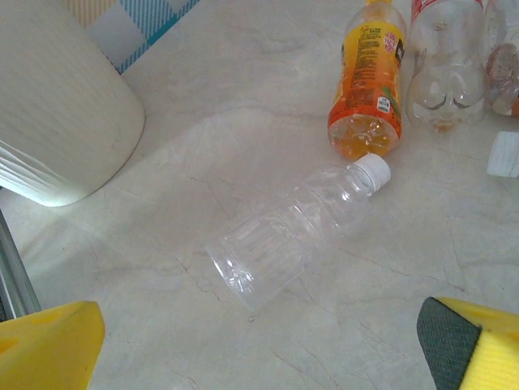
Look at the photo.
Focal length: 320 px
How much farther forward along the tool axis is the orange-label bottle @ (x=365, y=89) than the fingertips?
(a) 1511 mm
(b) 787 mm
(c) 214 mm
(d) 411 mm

c

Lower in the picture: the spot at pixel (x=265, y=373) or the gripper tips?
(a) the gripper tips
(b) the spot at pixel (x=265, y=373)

b

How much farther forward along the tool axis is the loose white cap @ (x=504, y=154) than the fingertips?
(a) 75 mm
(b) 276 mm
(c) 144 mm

c

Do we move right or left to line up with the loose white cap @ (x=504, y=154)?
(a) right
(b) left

a

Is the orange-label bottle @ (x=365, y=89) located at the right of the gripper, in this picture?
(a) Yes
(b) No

a

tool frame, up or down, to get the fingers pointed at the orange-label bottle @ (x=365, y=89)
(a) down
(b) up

b

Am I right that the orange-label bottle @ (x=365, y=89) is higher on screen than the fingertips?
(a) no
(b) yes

b

